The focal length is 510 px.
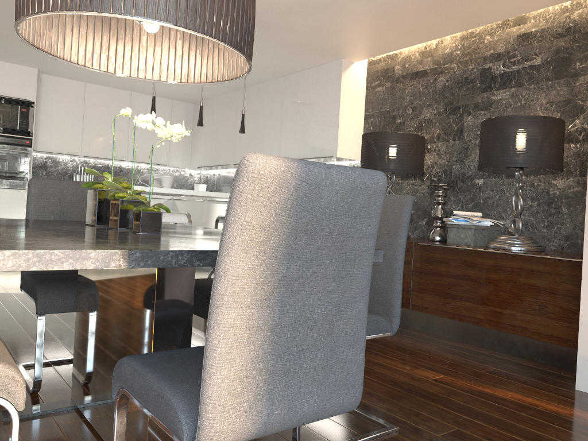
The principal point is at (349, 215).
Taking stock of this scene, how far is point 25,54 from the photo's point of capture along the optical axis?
19.1 feet

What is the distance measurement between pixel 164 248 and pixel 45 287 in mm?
1378

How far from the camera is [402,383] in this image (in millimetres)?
2643

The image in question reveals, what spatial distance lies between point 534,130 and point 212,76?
7.38ft

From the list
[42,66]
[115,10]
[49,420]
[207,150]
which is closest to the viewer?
[115,10]

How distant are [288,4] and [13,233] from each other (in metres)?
3.15

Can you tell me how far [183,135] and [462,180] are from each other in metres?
2.98

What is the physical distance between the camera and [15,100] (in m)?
6.29

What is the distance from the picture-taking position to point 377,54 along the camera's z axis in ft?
16.7

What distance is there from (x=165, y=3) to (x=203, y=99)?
6477 mm

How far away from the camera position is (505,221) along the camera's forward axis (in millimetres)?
4166

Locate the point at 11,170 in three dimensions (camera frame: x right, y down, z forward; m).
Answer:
(-4.21, -0.56, 6.29)

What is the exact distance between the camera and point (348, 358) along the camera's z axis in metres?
1.13

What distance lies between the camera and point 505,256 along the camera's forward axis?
3.36 m

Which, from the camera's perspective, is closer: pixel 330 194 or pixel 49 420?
pixel 330 194

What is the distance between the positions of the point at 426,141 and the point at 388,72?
96cm

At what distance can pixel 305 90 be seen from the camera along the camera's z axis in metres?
5.78

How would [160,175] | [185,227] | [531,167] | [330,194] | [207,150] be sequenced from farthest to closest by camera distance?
[207,150], [160,175], [531,167], [185,227], [330,194]

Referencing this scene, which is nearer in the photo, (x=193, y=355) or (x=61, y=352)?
(x=193, y=355)

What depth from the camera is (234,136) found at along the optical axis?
699cm

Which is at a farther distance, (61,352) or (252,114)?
(252,114)

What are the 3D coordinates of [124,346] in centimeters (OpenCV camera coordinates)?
(-75, 43, 167)

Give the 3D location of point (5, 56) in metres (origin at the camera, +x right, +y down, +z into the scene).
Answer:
(-4.05, -1.87, 5.95)
